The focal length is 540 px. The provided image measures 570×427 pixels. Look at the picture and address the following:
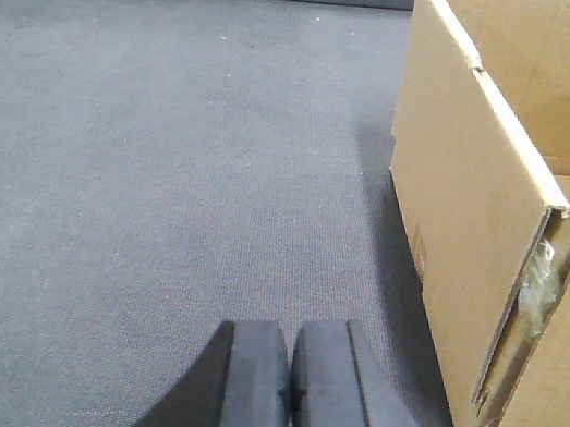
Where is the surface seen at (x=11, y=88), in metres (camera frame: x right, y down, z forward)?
(-0.330, -0.151, 0.647)

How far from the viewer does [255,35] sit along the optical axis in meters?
0.821

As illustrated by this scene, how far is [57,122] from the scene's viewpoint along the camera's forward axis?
59.5 centimetres

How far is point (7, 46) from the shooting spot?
733mm

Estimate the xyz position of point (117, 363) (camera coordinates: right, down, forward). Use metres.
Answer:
(-0.114, 0.102, 0.367)

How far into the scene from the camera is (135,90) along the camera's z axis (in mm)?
663

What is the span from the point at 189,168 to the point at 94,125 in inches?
5.29

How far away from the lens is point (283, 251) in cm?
46.4

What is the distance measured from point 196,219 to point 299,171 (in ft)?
0.424

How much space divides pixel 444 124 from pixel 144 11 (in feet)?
2.132

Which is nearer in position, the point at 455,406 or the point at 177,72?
the point at 455,406

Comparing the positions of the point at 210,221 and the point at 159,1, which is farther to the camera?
the point at 159,1

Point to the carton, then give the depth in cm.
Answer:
(489, 227), 28.3 cm

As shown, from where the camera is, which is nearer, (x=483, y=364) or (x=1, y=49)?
(x=483, y=364)

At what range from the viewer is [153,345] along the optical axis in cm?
38.0

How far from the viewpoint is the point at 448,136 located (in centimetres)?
36.3

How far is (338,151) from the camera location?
59.4cm

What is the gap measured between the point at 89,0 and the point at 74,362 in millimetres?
708
